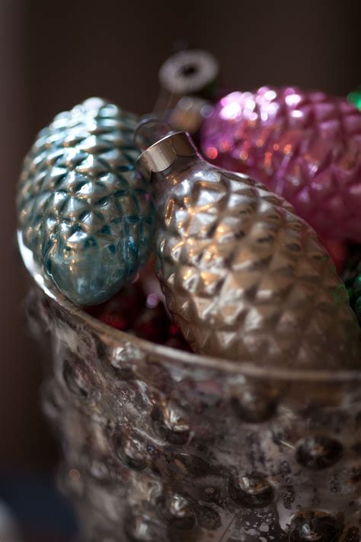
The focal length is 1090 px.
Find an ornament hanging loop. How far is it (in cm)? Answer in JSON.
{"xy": [150, 132], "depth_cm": 36.1}
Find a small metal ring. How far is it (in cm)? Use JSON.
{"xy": [145, 123], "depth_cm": 34.1}
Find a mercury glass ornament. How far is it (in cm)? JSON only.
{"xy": [86, 202], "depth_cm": 31.2}
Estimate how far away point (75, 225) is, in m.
0.310
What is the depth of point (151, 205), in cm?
32.3
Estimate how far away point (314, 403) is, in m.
0.276
